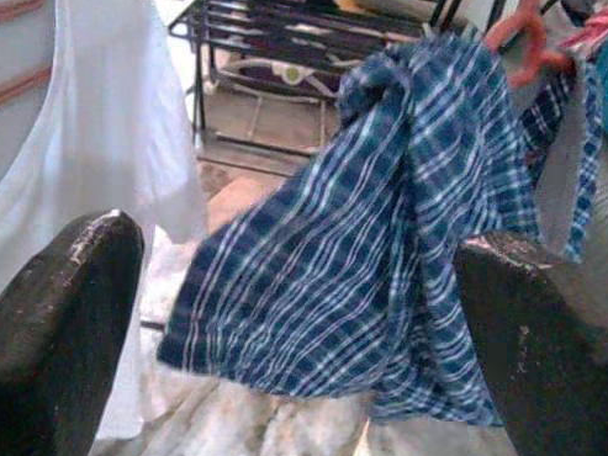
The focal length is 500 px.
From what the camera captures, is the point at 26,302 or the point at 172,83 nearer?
the point at 26,302

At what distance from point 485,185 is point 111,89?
0.312 meters

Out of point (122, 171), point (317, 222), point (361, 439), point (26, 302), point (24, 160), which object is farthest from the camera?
point (361, 439)

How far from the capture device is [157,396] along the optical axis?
2.964 ft

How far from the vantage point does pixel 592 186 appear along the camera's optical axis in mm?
333

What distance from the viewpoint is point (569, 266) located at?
79mm

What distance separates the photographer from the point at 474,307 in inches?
3.80

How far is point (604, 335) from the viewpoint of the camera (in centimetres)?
6.6

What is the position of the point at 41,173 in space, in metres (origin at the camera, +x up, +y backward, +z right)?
(0.040, -0.351, -0.192)

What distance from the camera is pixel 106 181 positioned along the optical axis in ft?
1.481

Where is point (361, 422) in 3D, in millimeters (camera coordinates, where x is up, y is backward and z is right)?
(-373, -956, 110)

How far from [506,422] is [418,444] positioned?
95.5 cm

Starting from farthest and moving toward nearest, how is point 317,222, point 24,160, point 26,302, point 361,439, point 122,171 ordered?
1. point 361,439
2. point 122,171
3. point 24,160
4. point 317,222
5. point 26,302

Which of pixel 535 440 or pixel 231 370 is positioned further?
pixel 231 370

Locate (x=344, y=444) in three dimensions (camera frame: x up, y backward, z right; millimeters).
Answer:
(-398, -912, 74)

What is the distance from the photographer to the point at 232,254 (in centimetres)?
21.1

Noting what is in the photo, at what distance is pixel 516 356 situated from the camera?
0.083m

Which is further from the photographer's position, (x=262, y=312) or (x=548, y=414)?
(x=262, y=312)

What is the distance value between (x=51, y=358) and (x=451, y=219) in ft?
0.713

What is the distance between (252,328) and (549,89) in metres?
0.250

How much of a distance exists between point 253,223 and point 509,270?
0.137 meters

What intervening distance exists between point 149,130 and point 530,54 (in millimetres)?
343

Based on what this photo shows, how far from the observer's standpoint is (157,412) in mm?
878
